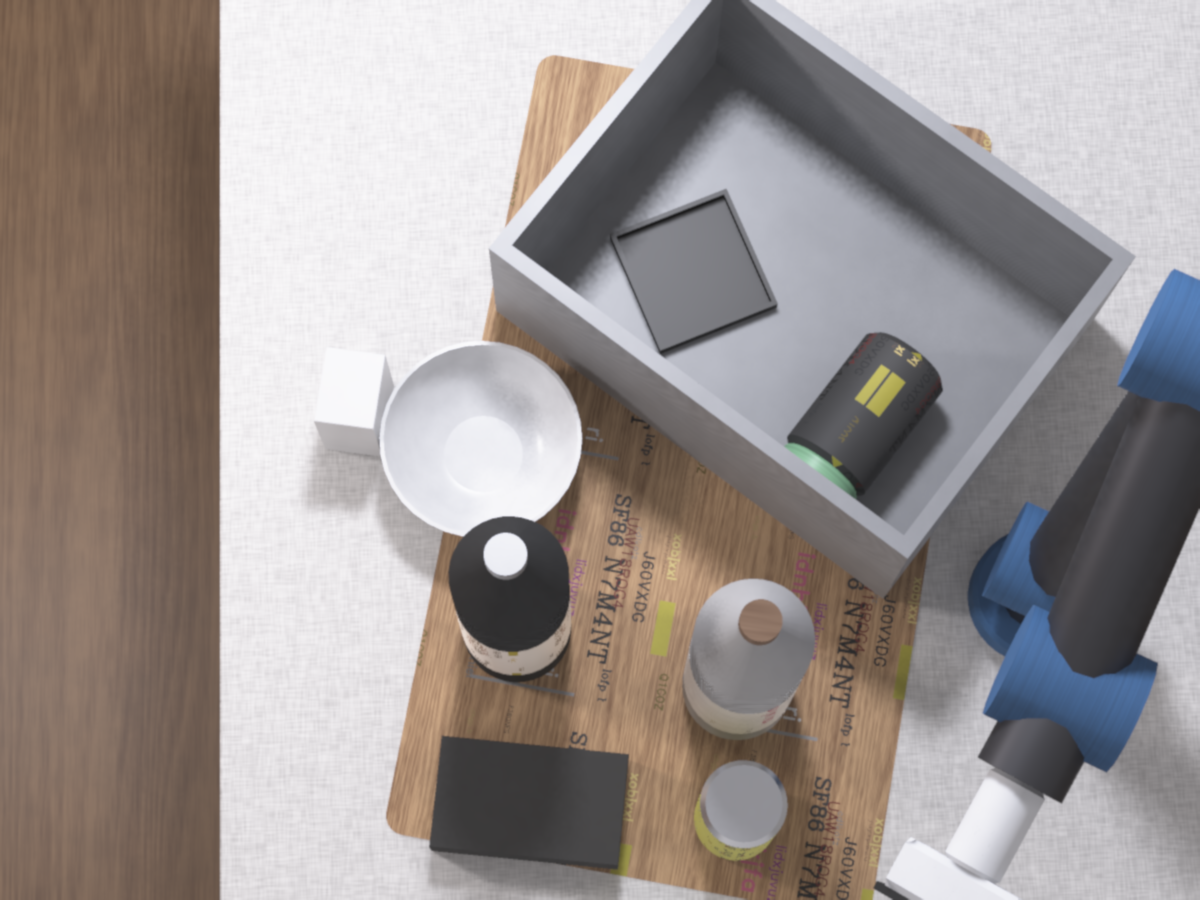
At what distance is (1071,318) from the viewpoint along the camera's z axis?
201.7cm

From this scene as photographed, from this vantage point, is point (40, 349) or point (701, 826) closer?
point (701, 826)

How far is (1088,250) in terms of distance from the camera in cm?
204.6

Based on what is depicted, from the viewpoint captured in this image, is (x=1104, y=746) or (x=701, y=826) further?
(x=701, y=826)

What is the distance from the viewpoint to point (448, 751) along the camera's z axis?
2.071m

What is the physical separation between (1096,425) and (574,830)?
21.57 inches

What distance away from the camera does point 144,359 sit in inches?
111.93

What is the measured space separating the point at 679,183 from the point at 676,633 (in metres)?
0.384

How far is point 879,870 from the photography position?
6.850 feet

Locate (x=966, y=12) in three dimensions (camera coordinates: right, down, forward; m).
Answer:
(0.315, -0.376, 2.258)

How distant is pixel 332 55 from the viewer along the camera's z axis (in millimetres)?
2247

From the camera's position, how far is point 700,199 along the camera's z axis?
86.67 inches

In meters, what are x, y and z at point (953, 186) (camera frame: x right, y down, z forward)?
(0.285, -0.213, 2.120)

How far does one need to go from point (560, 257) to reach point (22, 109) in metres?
0.957

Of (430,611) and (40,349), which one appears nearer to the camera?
(430,611)

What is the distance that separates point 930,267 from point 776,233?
132mm

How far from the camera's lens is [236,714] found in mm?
2115
